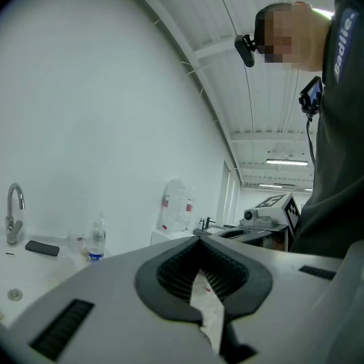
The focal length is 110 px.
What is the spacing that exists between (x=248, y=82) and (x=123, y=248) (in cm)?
245.9

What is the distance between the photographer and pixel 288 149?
2.180m

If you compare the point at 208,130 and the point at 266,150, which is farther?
the point at 266,150

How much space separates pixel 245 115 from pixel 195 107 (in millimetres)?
1175

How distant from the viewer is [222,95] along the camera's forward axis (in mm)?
1583

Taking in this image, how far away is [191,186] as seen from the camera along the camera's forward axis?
1006 mm

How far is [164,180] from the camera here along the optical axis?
1.055 m

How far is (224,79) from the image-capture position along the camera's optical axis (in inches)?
50.06

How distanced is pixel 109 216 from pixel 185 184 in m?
0.617

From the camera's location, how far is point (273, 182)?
3979 mm

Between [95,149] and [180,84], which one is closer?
[95,149]

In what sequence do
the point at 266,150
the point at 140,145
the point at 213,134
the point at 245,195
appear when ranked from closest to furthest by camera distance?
the point at 140,145
the point at 213,134
the point at 266,150
the point at 245,195

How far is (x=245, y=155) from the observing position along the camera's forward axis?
3368 millimetres

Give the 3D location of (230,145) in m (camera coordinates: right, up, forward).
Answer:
(1.240, 0.960, 2.660)

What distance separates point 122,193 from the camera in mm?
724

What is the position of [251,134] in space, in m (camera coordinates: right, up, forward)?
(1.604, 1.141, 2.217)

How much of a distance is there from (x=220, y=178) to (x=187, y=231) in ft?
5.958

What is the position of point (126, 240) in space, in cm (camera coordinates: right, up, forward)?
(-41.6, -42.0, 74.3)

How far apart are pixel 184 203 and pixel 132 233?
1.532 feet

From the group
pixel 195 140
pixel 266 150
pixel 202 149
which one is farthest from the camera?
pixel 266 150

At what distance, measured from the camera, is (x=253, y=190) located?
4.658 m

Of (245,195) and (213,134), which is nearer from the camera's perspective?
(213,134)

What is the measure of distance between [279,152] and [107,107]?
384.9 centimetres
